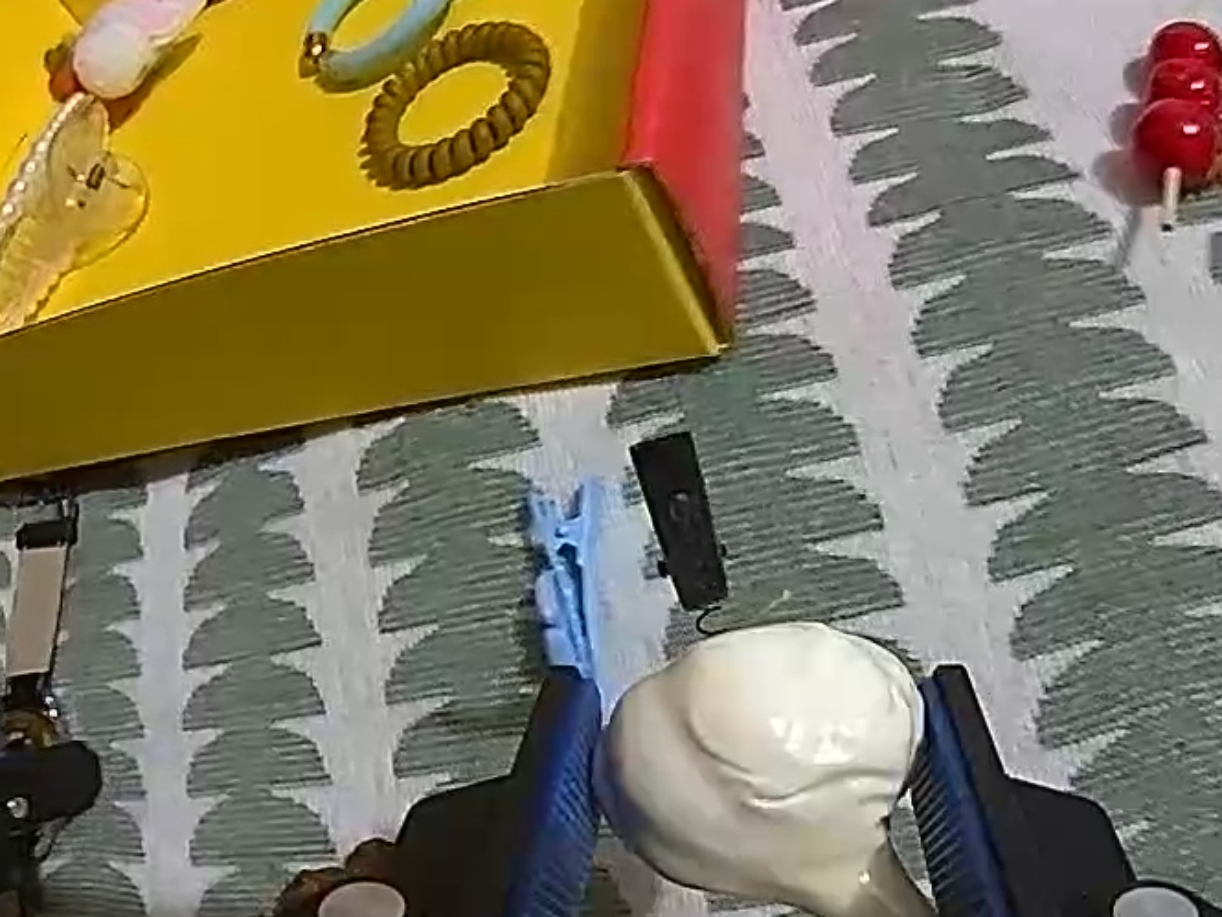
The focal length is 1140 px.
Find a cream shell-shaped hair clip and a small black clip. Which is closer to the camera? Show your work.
Cream shell-shaped hair clip: pixel (770, 780), depth ≈ 10.5 cm
Small black clip: pixel (680, 504), depth ≈ 22.6 cm
Comparison: 10.5 < 22.6
Closer: cream shell-shaped hair clip
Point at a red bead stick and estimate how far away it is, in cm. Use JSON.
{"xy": [1186, 103], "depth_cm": 22.4}
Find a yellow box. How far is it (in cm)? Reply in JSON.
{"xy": [258, 320], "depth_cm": 22.5}
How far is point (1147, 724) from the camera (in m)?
0.186
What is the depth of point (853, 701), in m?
0.108
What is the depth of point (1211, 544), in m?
0.198
